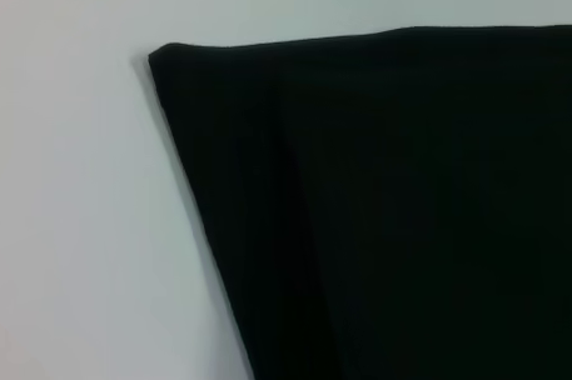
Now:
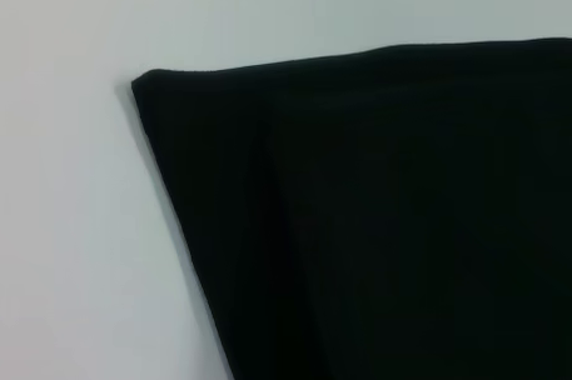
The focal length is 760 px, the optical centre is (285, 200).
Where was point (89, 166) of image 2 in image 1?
[103, 144]
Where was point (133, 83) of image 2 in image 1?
[150, 56]
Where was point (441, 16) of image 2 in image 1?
[460, 1]
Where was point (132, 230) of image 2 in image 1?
[147, 213]
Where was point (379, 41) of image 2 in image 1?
[399, 24]
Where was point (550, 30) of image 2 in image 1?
[568, 19]
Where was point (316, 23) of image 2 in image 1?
[335, 2]
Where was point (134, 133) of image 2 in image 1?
[149, 110]
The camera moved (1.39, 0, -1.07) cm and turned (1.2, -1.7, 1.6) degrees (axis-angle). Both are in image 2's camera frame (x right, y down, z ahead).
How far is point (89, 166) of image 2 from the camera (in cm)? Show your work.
Match in image 1: (103, 144)
Lens distortion: small
Corrected for the turn = (103, 144) rotated by (-1.2, 1.7, -1.6) degrees = (126, 165)
Disparity in x = 126 - 89 = 37 px
Pixels from centre = 126 - 285 = -159 px
Depth = (focal length * move right - pixels from centre * move ahead) / disparity = (760 * 1.39 - (-159) * (-1.07)) / 37 = (1056.4 - 170.13) / 37 = 886.27 / 37 = 24.0 cm
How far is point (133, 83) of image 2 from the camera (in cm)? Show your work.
Match in image 1: (150, 56)
Lens distortion: small
Corrected for the turn = (150, 56) rotated by (-1.2, 1.7, -1.6) degrees = (170, 77)
Disparity in x = 170 - 133 = 37 px
Pixels from centre = 170 - 285 = -115 px
Depth = (focal length * move right - pixels from centre * move ahead) / disparity = (760 * 1.39 - (-115) * (-1.07)) / 37 = (1056.4 - 123.05) / 37 = 933.35 / 37 = 25.2 cm
